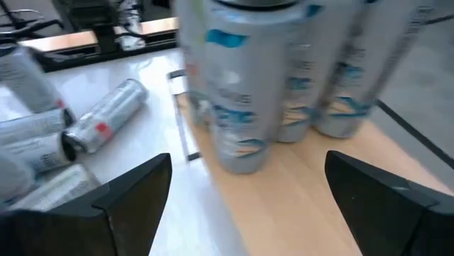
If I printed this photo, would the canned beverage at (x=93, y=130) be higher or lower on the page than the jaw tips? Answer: Higher.
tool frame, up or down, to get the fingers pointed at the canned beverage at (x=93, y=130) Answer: Down.
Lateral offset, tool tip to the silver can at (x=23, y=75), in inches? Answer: Left by 13.2 in.
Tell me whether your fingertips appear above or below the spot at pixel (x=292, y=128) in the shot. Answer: Below.
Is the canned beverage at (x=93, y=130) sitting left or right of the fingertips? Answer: Left.
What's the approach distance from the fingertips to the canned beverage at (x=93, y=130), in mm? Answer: 263 mm.
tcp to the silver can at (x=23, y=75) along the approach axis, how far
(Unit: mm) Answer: 272 mm.
